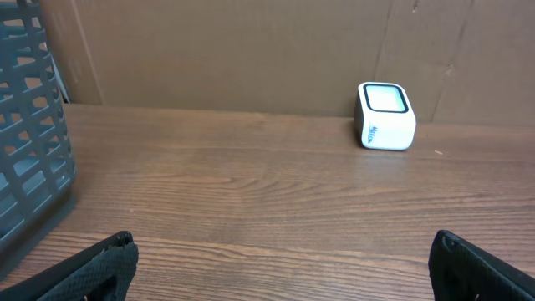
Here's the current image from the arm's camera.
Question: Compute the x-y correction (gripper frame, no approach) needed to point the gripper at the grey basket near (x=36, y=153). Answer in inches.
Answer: The gripper should go 9.1 in left and 1.9 in down.

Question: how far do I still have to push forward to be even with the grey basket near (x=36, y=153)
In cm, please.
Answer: Something like 16.8 cm.

